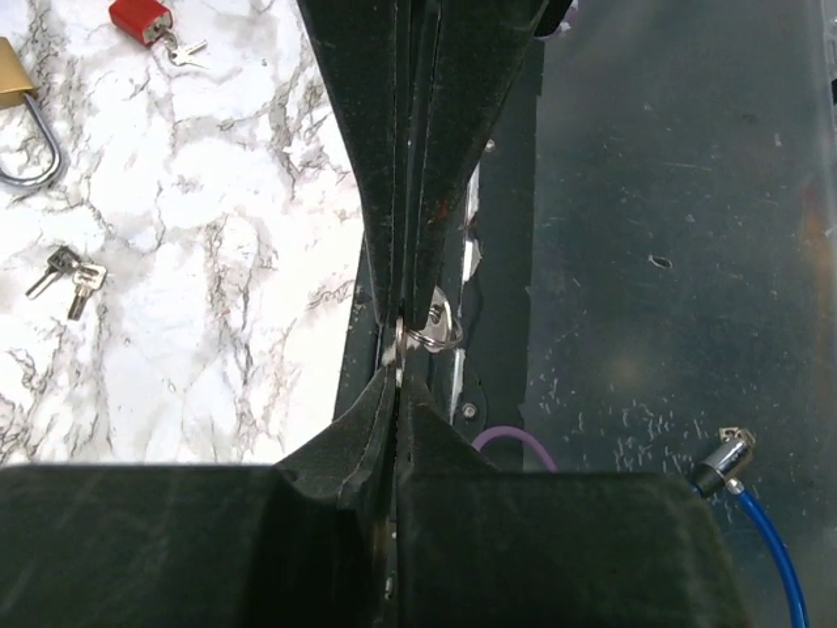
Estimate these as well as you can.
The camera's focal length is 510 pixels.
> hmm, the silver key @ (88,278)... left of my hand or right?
left
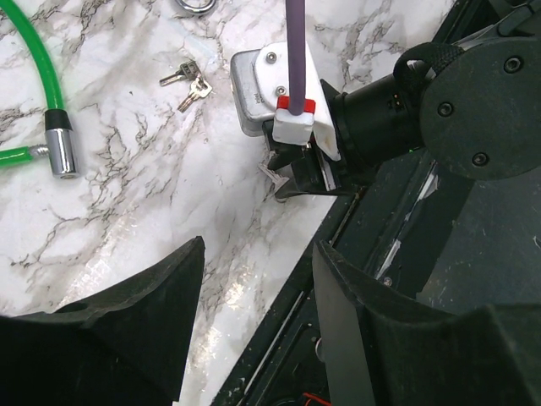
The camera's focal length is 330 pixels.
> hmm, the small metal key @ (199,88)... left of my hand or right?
left
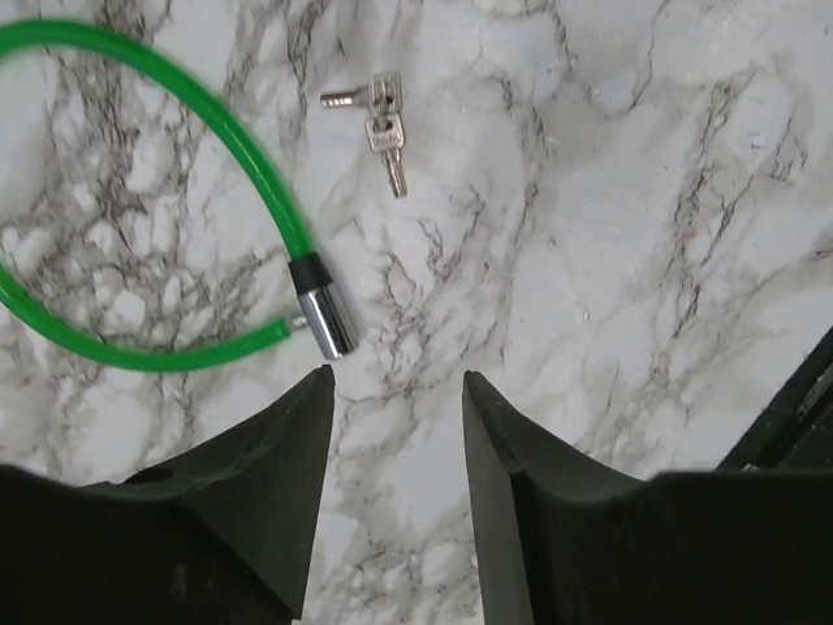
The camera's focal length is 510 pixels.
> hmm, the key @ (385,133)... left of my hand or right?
left
